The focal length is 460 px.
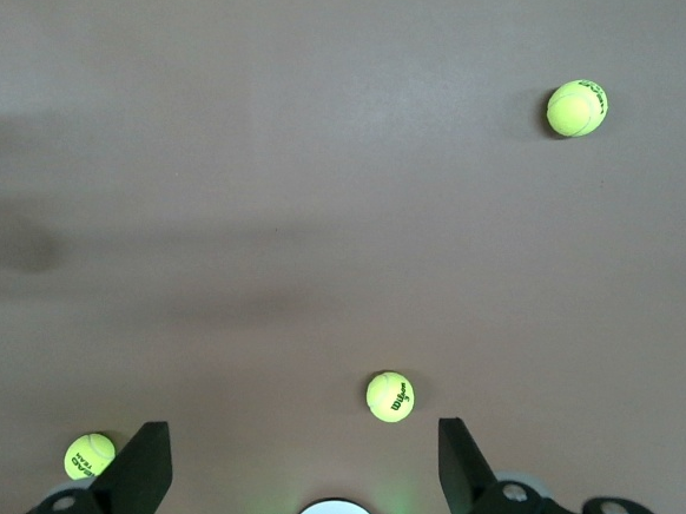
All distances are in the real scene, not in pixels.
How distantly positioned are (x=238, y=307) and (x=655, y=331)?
615 mm

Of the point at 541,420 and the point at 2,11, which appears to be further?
the point at 541,420

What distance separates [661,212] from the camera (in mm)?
632

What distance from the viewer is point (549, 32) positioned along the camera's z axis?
1.895 feet

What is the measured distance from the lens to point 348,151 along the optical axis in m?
0.61

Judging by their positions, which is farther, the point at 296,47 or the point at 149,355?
the point at 149,355

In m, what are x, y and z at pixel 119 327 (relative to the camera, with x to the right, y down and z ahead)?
(-0.333, 0.104, 0.670)

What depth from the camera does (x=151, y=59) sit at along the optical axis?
0.58 meters

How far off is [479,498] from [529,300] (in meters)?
0.60

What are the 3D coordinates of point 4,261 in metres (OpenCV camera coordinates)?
(-0.490, 0.006, 0.645)

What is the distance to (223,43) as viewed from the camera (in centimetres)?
57.8

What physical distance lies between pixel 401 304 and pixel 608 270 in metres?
0.30

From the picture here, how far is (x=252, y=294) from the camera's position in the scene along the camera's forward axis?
2.159ft

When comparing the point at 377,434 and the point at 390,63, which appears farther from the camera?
the point at 377,434

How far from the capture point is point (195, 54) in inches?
22.88

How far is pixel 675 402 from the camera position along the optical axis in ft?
2.30

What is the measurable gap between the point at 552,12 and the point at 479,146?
0.18m

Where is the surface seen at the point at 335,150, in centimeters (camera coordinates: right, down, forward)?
(-1.0, -14.3, 61.1)

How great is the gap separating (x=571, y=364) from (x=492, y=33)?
0.48 meters

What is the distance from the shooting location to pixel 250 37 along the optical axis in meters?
0.58

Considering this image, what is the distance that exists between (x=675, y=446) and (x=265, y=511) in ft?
2.18
